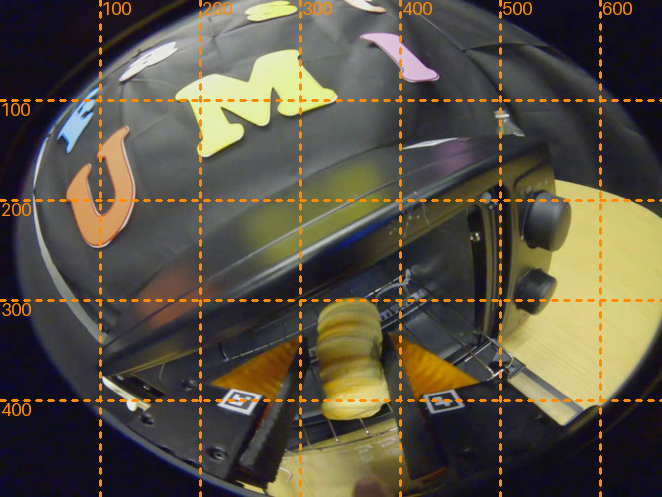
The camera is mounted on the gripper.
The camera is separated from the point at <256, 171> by 41.7 cm.
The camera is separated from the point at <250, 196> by 42.5 cm.
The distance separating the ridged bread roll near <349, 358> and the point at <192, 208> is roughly 45.5 cm.
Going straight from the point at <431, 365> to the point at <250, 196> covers 44.1 cm.
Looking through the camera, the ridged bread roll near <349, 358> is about 11.0 cm away.
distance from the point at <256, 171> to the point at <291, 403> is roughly 45.2 cm
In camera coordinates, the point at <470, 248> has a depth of 9.7 cm.
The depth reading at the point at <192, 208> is 39.9 cm.
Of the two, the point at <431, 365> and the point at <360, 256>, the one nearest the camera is the point at <360, 256>.
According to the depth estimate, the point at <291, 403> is 7.9 cm from the camera.
